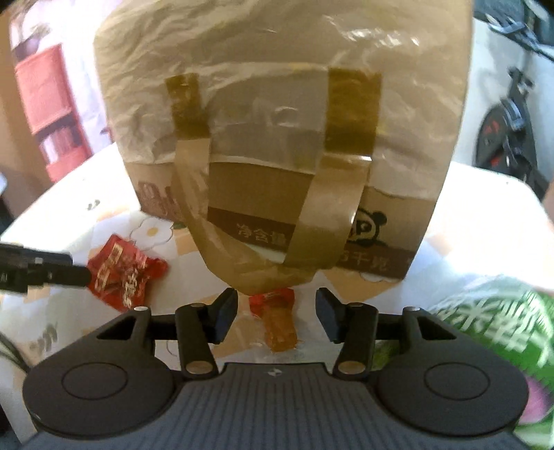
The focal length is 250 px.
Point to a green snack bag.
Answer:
[492,332]

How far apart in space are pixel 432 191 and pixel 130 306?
24.1cm

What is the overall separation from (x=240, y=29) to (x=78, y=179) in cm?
46.3

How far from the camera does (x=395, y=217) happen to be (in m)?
0.16

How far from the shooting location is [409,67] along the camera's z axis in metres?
0.10

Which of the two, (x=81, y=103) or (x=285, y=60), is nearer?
(x=285, y=60)

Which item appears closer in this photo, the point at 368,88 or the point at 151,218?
the point at 368,88

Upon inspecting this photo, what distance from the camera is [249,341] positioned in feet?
0.56

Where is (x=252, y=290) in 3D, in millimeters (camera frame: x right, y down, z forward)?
(-14, 40, 167)

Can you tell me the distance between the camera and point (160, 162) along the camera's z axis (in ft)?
0.67

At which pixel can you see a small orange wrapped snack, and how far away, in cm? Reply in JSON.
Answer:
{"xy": [277, 319], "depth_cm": 16.5}

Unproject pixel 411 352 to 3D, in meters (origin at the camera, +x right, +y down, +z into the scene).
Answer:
(0.037, 0.033, 0.057)

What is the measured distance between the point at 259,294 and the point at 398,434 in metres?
0.14

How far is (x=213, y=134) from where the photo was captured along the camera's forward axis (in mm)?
167

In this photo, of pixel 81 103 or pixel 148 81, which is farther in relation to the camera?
pixel 81 103

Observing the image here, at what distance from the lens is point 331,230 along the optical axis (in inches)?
5.45

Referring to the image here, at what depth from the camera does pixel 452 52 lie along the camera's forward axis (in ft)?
0.27

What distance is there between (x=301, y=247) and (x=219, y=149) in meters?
0.09

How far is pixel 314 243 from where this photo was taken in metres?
0.14
